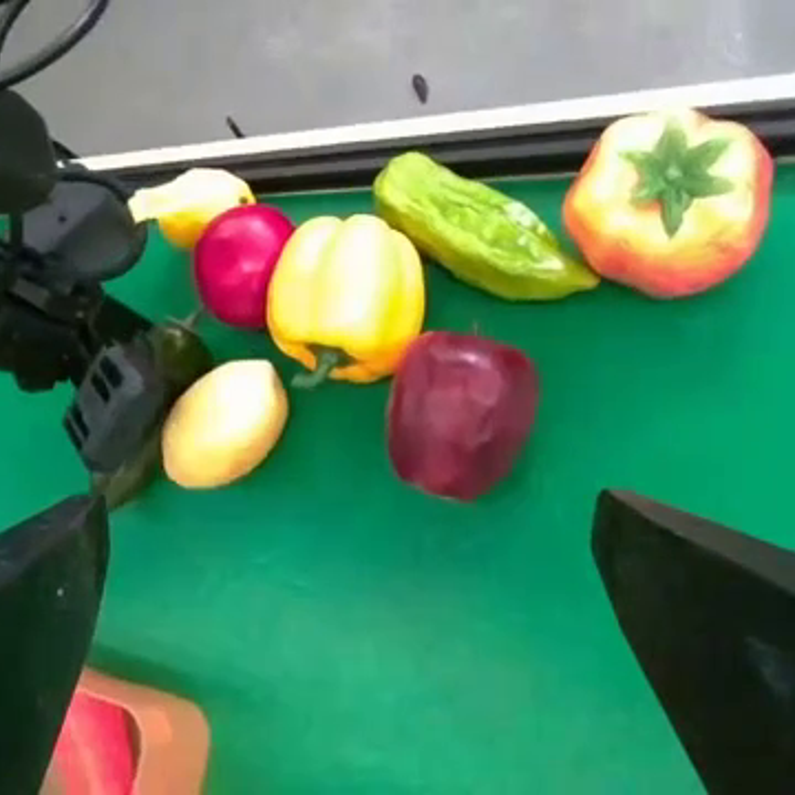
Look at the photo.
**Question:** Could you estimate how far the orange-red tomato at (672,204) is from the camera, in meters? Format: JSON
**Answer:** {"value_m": 0.291}

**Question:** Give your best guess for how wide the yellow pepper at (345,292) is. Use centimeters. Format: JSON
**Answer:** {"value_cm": 7.9}

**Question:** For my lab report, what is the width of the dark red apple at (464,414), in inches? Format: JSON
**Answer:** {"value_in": 2.5}

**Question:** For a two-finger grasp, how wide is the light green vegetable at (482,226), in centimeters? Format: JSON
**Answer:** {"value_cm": 4.6}

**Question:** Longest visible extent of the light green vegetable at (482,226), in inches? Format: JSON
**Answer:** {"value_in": 5.0}

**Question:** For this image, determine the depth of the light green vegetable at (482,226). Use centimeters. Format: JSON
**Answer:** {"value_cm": 34.8}

